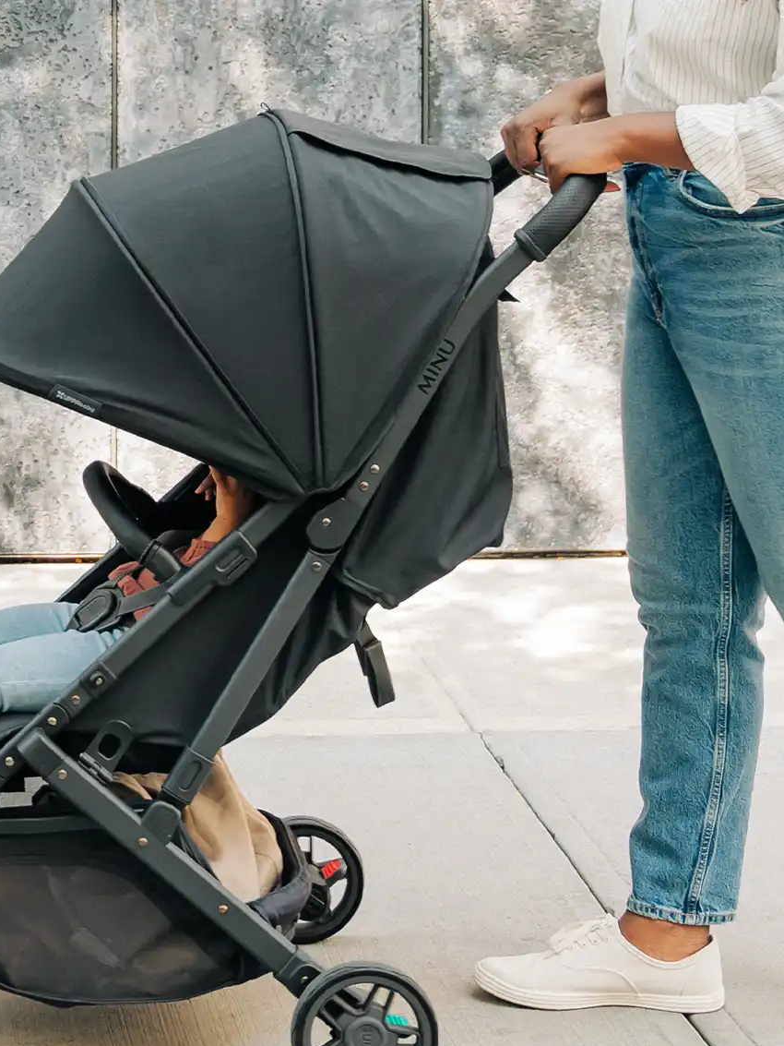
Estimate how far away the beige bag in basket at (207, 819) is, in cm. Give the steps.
Edges: (118, 772), (250, 902)
Actual size ≈ 31.6 cm
Apparent size = √((250 − 118)² + (902 − 772)²) = 185 px
Focal length ≈ 3410 px
Distance = focal length × actual size / apparent size = 3410 × 31.6 / 185 = 582.5 cm
